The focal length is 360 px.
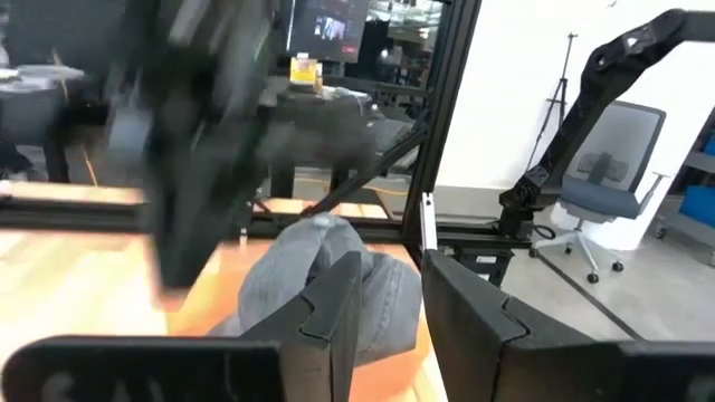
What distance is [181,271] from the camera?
0.175m

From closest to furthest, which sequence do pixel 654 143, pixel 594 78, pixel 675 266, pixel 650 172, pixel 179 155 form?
pixel 179 155 < pixel 594 78 < pixel 654 143 < pixel 650 172 < pixel 675 266

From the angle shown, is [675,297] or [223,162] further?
[675,297]

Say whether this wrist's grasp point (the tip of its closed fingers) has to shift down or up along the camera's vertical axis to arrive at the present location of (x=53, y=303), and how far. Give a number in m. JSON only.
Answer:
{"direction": "down", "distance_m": 0.102}

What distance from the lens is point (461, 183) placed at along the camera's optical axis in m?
3.665

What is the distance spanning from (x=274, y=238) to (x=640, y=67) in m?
0.678

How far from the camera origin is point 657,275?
2.675 meters

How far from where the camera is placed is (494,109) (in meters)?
3.402

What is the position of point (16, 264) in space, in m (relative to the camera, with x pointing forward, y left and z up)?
(0.492, 0.473, -0.081)

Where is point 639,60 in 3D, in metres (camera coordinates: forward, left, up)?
(0.578, -0.450, 0.232)

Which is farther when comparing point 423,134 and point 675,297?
point 675,297

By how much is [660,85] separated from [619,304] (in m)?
1.444

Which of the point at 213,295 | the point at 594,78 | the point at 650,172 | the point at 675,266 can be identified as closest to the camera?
the point at 213,295

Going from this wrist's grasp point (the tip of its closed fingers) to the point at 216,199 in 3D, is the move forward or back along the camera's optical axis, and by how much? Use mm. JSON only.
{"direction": "forward", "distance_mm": 65}

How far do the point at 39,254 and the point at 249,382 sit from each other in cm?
66.7

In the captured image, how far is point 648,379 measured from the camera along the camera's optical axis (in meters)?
0.035

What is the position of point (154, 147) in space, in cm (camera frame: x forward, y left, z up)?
(16.4, 9.4, 2.6)

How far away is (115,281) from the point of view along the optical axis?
49.1 cm

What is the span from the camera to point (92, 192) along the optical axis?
702 mm

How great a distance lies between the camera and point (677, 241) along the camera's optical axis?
3338 millimetres

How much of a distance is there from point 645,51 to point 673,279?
2892 millimetres

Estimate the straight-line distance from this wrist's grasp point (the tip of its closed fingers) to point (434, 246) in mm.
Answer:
556

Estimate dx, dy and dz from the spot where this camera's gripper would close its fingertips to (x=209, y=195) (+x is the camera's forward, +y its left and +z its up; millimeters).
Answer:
(62, 82, 23)

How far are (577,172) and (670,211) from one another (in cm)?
135.6

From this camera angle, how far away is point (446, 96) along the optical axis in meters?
0.618

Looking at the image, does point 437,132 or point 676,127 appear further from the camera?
point 676,127

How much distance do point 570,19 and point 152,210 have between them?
3.863 meters
